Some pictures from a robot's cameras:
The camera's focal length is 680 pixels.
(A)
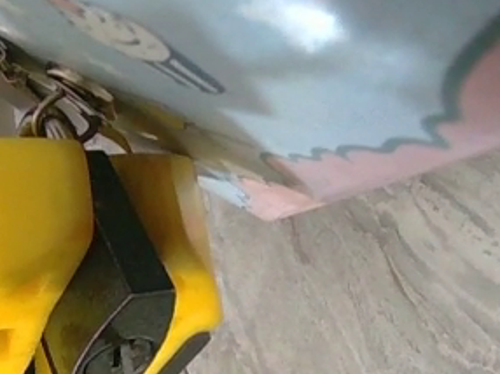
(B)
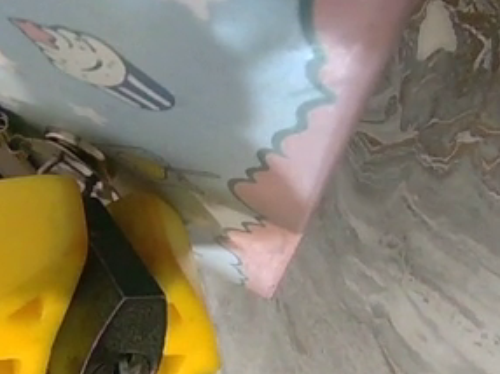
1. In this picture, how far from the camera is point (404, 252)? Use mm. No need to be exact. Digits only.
235
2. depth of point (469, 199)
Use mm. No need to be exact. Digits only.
201
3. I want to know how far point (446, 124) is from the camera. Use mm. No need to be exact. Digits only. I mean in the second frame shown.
212
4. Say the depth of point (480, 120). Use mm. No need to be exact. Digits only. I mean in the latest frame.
197
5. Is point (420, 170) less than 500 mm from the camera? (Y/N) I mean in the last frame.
Y
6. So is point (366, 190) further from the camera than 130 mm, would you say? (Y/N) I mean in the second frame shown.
Y
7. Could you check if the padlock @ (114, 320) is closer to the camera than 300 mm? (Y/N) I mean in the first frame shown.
Y
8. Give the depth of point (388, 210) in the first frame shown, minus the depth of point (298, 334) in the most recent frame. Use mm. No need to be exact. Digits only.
-86
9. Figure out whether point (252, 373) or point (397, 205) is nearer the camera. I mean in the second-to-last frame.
point (397, 205)
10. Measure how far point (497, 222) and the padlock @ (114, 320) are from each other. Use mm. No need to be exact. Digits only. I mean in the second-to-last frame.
118
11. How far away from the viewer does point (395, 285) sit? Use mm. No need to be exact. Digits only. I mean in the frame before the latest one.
239
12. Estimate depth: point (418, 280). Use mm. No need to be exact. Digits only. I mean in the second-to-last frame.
225
